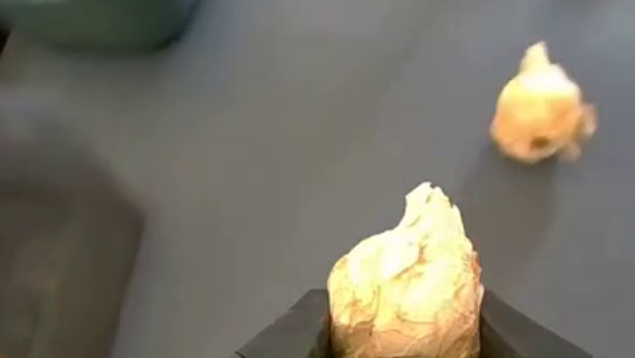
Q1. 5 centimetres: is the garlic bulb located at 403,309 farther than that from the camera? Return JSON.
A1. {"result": true}

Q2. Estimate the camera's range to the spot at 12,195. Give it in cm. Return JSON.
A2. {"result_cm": 30.5}

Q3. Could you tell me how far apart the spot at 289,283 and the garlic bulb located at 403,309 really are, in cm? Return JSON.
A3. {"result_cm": 17.3}

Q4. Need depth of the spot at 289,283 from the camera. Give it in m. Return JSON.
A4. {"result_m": 0.256}

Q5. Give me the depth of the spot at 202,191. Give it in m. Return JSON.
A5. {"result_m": 0.287}

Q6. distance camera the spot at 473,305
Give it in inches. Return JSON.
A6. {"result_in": 3.5}

